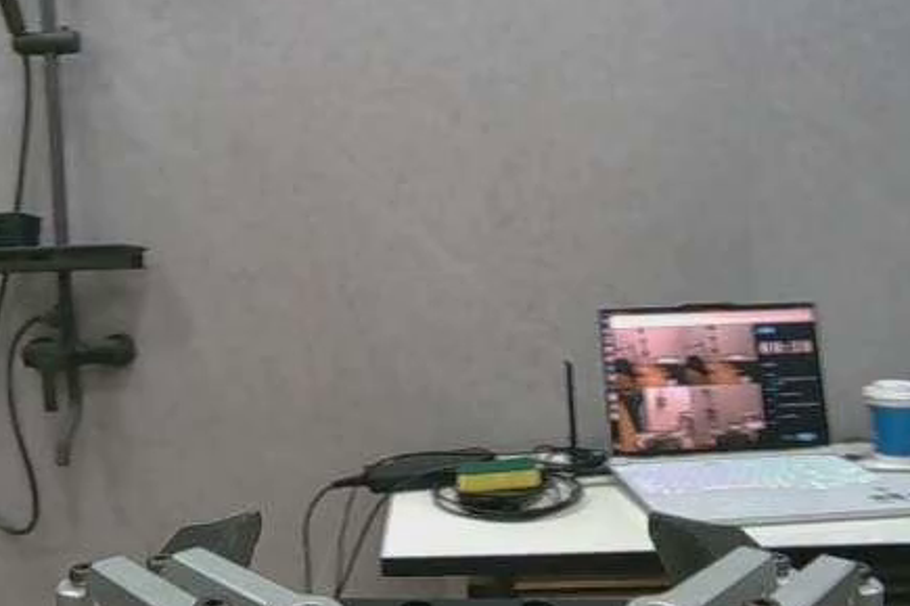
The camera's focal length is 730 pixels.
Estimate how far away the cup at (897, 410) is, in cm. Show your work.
Real size ≈ 12.0 cm
Endpoints: (897, 379), (897, 458)
Size in the image = 458 − 379 = 79 px
Depth = focal length × real size ÷ size in the image = 730 × 12.0 ÷ 79 = 110.9 cm
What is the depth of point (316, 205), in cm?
122.9
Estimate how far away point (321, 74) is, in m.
1.216
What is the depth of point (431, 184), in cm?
123.0
